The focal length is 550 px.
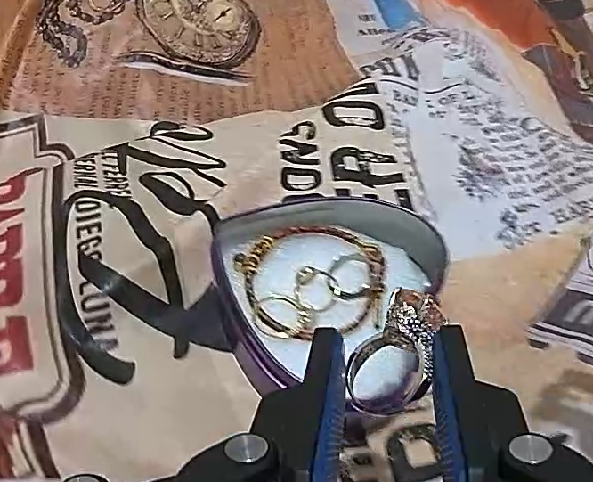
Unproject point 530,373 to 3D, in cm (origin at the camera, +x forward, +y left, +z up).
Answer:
(20.5, -9.4, -5.6)

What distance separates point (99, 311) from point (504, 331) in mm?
179

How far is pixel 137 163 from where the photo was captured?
316 mm

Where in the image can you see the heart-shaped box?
(248, 298)

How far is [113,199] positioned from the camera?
0.873 feet

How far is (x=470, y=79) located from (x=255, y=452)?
366 mm

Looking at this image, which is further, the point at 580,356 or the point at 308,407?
the point at 580,356

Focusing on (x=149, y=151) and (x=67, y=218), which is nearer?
(x=67, y=218)

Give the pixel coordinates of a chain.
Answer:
[315,289]

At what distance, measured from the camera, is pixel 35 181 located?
26.4 cm

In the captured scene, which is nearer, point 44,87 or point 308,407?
point 308,407

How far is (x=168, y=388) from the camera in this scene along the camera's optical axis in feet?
0.704

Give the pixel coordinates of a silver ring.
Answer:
[391,364]

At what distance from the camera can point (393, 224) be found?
0.246m

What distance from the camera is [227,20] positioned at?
50.0cm

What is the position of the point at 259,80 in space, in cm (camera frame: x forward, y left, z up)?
(48.7, 3.6, 14.5)

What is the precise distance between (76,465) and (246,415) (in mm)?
71

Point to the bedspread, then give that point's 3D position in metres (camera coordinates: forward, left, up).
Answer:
[551, 133], at (0.324, -0.165, 0.070)

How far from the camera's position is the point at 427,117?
35.4 cm

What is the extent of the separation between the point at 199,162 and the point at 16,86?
20.1 cm

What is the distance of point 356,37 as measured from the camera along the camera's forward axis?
553 mm
